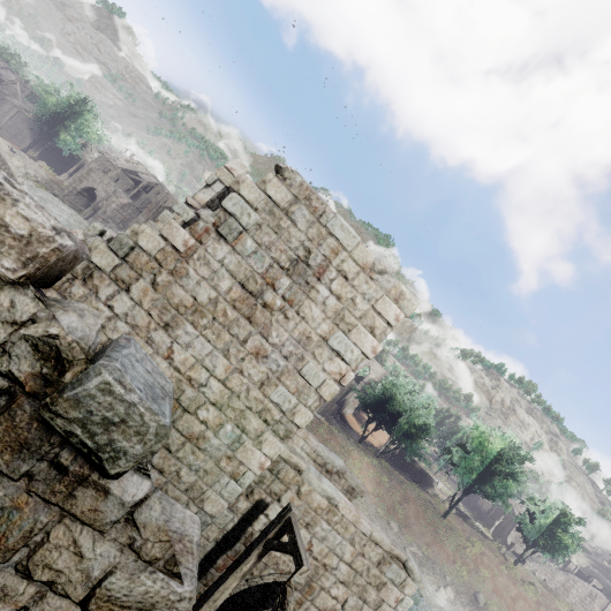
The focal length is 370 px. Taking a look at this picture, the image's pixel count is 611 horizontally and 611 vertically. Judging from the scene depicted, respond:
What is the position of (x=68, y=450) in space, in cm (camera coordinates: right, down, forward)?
(-156, 96, 255)

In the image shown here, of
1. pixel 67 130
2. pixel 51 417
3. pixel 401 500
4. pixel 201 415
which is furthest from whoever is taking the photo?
pixel 67 130

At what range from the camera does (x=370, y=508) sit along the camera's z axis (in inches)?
1406

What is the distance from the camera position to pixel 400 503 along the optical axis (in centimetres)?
3930

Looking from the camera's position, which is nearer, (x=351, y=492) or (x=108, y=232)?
(x=108, y=232)

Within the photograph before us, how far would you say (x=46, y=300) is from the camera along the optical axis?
269 centimetres

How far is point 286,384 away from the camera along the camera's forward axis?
7.81 meters

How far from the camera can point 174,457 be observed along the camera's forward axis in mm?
7598

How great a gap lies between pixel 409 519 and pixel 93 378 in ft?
144

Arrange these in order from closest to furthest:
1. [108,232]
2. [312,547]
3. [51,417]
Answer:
1. [51,417]
2. [108,232]
3. [312,547]

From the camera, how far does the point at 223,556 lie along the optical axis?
29.5ft

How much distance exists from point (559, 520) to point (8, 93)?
9963 cm

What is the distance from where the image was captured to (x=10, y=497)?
250cm

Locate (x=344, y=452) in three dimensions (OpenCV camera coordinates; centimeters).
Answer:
(421, 1556, 3923)

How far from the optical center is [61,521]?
261 centimetres

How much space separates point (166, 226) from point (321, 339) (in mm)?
3811

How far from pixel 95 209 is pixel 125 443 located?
2069 inches

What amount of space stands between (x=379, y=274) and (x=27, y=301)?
652cm

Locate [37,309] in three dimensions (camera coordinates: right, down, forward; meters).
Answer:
(-1.66, 0.02, 2.38)

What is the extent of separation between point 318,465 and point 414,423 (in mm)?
37903

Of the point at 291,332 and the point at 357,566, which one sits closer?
the point at 291,332

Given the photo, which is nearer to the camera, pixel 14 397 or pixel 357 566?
pixel 14 397

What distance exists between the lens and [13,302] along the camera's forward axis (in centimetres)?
235
